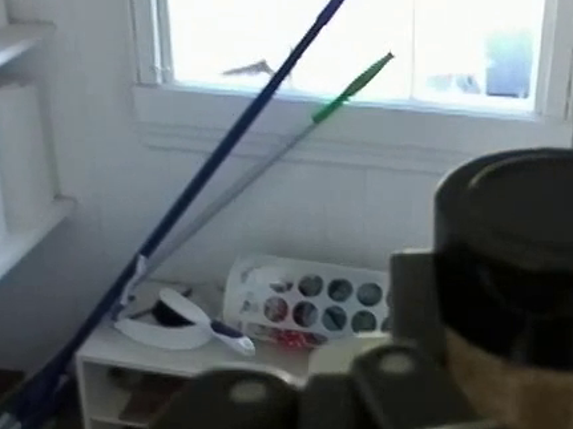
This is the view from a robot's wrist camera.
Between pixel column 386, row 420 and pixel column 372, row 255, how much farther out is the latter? 1.82 m
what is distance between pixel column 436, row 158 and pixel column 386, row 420 1.70 m
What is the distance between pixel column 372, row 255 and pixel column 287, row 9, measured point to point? 0.51 m
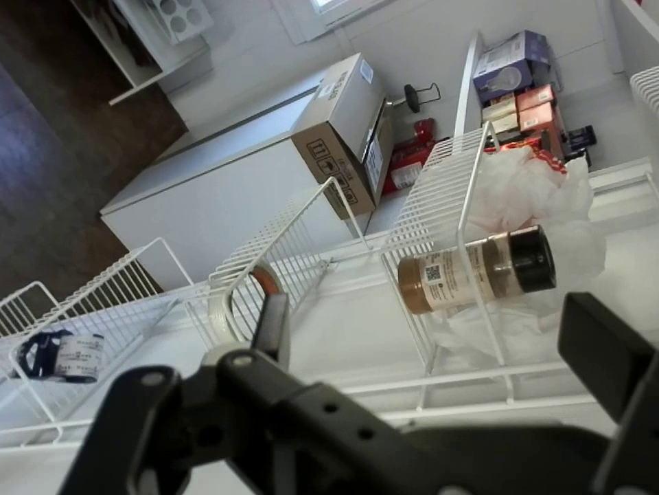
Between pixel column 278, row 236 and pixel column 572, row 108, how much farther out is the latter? 0.91 m
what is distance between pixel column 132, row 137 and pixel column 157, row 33 0.38 m
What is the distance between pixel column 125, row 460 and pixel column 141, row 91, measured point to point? 2.01 m
